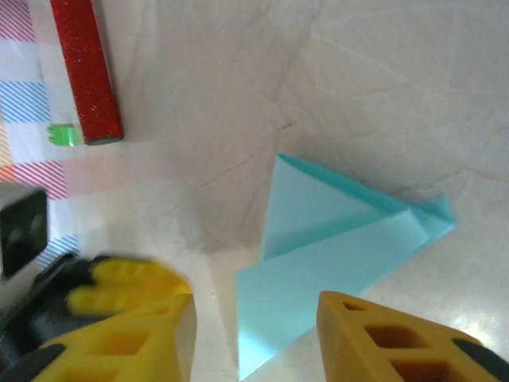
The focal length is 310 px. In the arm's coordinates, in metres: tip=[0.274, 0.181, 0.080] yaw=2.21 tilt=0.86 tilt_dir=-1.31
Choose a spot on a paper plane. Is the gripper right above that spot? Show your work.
Paper plane: pixel (334, 239)
Where the gripper would land: (362, 255)
Offset right in the picture ≈ -0.012 m
Offset up in the picture ≈ 0.005 m
Picture right, in the arm's axes = (cos(yaw), sin(yaw)) = (cos(2.21), sin(2.21)) = (-0.597, 0.803)
Picture up, in the arm's axes = (-sin(yaw), cos(yaw)) = (-0.803, -0.597)
Move = offset right × picture right + offset up × picture up = -0.012 × (-0.597, 0.803) + 0.005 × (-0.803, -0.597) = (0.003, -0.013) m
Goal = tip + move = (0.274, 0.181) + (0.003, -0.013) = (0.277, 0.168) m
Length of the move = √(0.003² + (-0.013)²) = 0.013 m
Lined up (within 0.02 m)? 0.013 < 0.02, so yes
